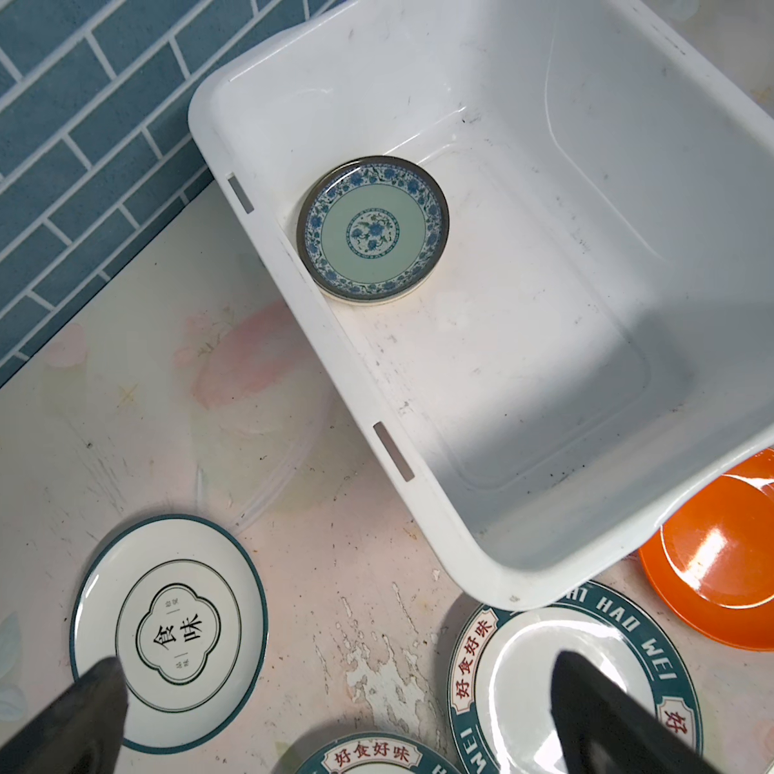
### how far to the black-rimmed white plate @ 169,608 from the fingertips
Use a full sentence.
Measured at the fingertips, my distance to the black-rimmed white plate @ 169,608 is 0.351 metres.

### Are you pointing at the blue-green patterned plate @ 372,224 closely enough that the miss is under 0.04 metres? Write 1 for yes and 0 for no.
0

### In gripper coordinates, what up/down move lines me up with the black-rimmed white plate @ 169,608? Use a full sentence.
For the arm to point straight at the black-rimmed white plate @ 169,608, its up/down shift in the gripper's own frame is 0.228 metres down.

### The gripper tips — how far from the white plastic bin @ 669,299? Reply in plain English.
Straight-line range from the fingertips to the white plastic bin: 0.435 metres.

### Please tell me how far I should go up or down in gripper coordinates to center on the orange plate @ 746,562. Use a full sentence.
For the arm to point straight at the orange plate @ 746,562, its up/down shift in gripper coordinates is 0.162 metres down.

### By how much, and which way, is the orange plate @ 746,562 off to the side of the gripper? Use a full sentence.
The lateral offset of the orange plate @ 746,562 from the gripper fingertips is 0.336 metres right.

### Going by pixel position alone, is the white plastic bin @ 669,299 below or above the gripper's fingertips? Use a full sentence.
The white plastic bin @ 669,299 appears above the gripper's fingertips in the picture.

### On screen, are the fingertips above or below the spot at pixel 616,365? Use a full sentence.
In the image, the fingertips are below the spot at pixel 616,365.

